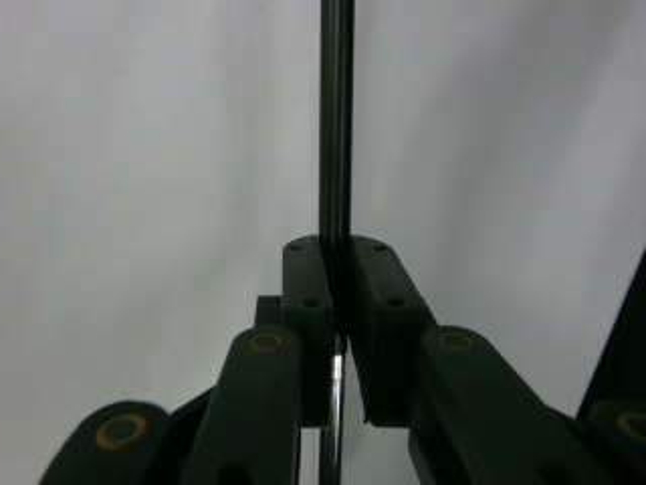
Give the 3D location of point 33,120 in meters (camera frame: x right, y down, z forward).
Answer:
(-0.084, -0.035, 0.121)

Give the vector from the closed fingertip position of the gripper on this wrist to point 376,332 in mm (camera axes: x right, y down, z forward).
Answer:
(6, 7, -41)

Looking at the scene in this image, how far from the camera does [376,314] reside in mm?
73

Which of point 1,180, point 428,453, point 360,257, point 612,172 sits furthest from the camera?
point 612,172

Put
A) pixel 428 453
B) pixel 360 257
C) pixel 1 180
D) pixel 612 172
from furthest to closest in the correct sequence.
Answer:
pixel 612 172 > pixel 1 180 > pixel 360 257 > pixel 428 453

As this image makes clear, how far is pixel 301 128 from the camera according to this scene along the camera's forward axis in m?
0.133

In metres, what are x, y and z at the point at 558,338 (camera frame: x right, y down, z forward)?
(0.078, 0.032, 0.150)

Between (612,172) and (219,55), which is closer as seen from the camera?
(219,55)

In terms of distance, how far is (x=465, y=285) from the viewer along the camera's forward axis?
0.471 ft

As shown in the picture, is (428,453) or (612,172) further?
(612,172)

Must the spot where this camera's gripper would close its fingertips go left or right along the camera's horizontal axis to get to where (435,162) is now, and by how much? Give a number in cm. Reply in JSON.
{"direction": "right", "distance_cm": 3.2}

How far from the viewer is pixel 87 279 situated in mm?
126

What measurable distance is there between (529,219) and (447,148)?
36mm

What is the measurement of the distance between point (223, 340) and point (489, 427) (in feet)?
0.317

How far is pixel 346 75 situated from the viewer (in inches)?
3.39

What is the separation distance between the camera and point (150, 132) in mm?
126

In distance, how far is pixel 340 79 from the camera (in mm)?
86

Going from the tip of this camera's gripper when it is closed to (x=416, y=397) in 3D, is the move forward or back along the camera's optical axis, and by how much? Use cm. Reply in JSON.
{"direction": "back", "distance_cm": 4.2}

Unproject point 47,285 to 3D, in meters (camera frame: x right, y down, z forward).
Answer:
(-0.081, 0.013, 0.124)

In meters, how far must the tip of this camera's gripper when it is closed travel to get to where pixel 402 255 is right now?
0.034

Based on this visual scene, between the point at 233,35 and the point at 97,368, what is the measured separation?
0.107 m

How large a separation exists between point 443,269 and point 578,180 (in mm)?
54

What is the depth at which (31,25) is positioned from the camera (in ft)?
0.393

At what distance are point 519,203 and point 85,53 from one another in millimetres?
140

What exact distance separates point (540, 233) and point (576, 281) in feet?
0.069

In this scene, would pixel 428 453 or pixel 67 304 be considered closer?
pixel 428 453

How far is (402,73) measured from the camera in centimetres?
13.7
